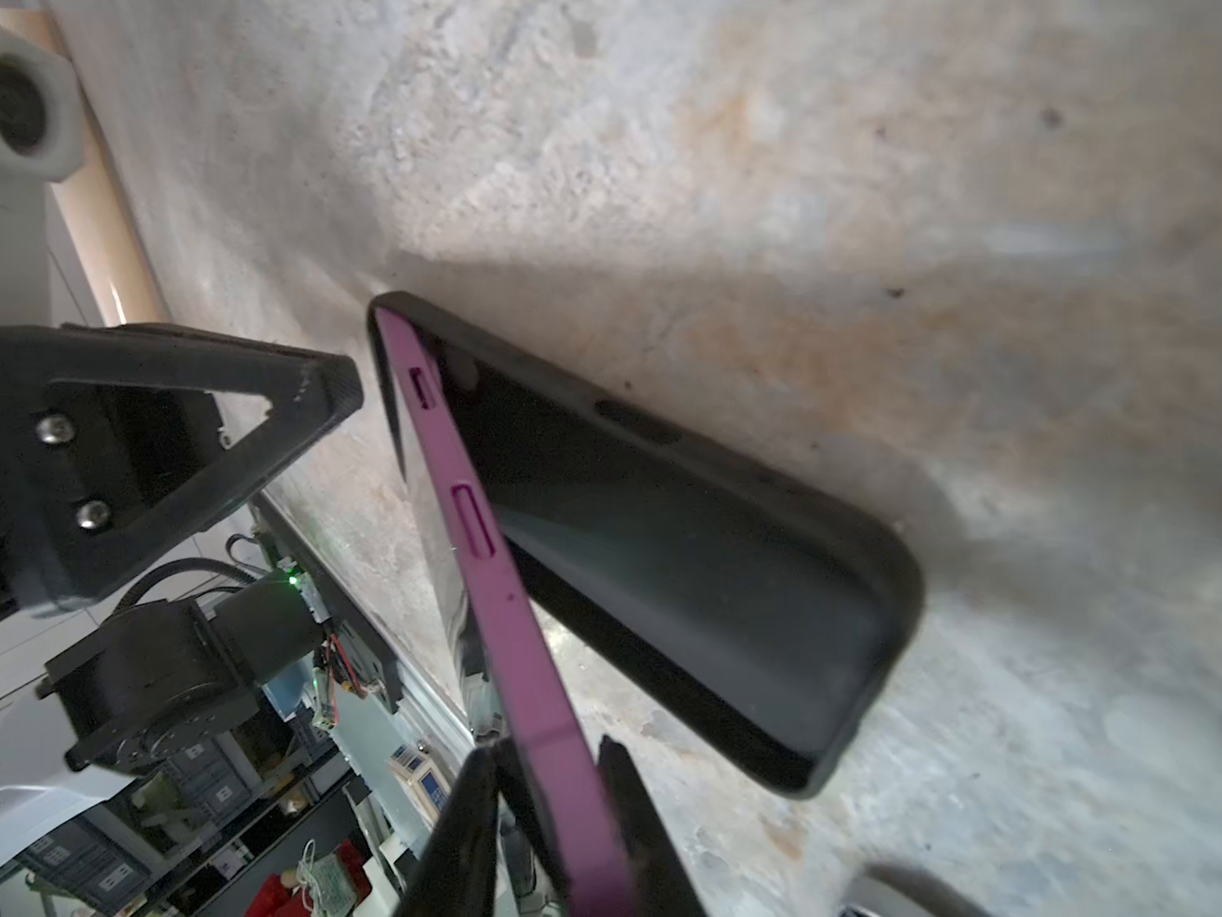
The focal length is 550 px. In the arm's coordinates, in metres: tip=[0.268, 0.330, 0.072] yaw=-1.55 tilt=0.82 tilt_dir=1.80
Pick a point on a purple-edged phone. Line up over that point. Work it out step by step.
Purple-edged phone: at (485, 607)
Going straight down, the gripper lands at: (706, 594)
Error right in the image ≈ -0.012 m
Error up in the image ≈ 0.029 m (measured in the arm's xy plane; from this camera angle, the point appears below the landing spot)
Image right, in the arm's axes = (cos(yaw), sin(yaw)) = (cos(-1.55), sin(-1.55)) = (0.021, -1.000)
Image up, in the arm's axes = (-sin(yaw), cos(yaw)) = (1.000, 0.021)
Move = error right * image right + error up * image up = -0.012 * (0.021, -1.000) + 0.029 * (1.000, 0.021) = (0.029, 0.013) m
Goal = tip + move = (0.268, 0.330) + (0.029, 0.013) = (0.297, 0.343) m
Length of the move = sqrt(0.029^2 + 0.013^2) = 0.032 m
Lined up before the move (within 0.02 m)? 0.032 >= 0.02, so no
